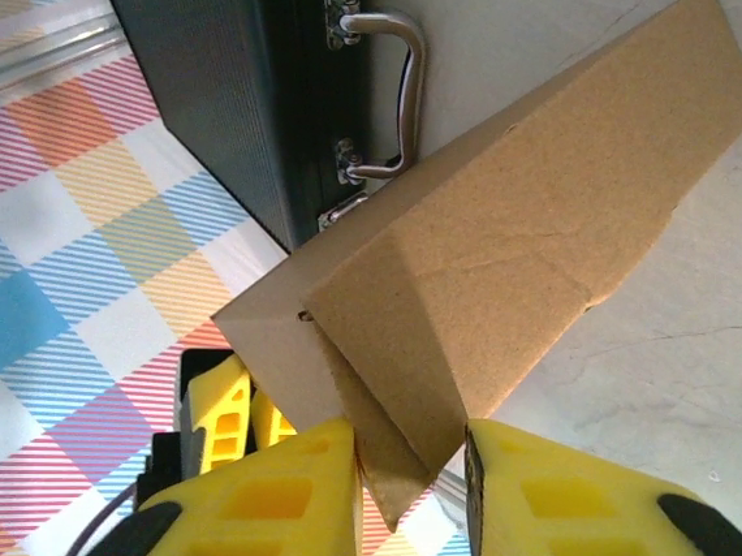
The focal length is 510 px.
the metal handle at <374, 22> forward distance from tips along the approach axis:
17 centimeters
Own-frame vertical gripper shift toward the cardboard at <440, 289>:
up
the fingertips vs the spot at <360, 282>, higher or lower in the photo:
lower
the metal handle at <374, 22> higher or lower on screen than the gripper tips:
higher
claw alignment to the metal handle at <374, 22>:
2 centimeters to the left, 6 centimeters up
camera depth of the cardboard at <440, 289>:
9 centimeters
